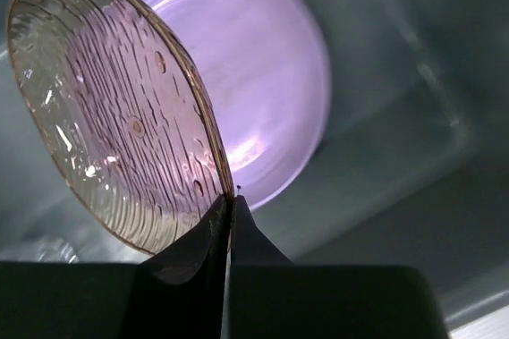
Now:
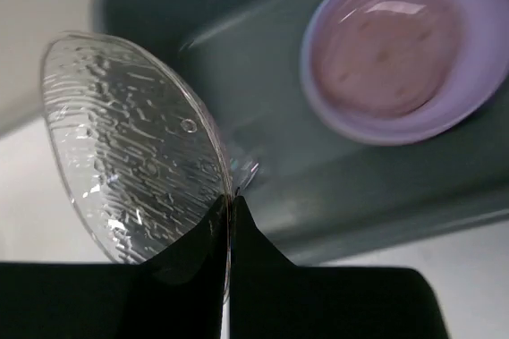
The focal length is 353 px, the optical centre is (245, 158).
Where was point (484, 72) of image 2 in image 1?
[307, 116]
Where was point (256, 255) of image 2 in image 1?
on the gripper
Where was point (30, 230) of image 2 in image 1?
out of view
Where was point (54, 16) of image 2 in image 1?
out of view
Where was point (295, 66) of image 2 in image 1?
hidden
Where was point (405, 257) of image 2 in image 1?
hidden
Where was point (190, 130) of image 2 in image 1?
moved
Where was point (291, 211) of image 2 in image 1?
hidden
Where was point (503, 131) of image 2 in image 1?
[342, 167]
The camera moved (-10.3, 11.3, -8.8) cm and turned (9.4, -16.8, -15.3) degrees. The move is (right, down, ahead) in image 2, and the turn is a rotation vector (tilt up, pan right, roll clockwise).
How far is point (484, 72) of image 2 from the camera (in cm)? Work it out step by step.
Match in image 1: (307, 116)
Lens distortion: small
Corrected for the turn = (307, 116) rotated by (-9.4, 16.8, 15.3) degrees = (424, 207)
Parallax in y = 207 − 72 = 135 px
Pixels from centre = 207 − 158 = 49 px
Depth = (focal length × move down − pixels from centre × move ahead) / parallax = (353 × 11.3 − 49 × (-8.8)) / 135 = (3988.9 − (-431.2)) / 135 = 4420.1 / 135 = 32.7 cm
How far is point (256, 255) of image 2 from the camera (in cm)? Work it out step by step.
Match in image 1: it moves with the camera, so can't triangulate
Estimated depth ≈ 8.5 cm
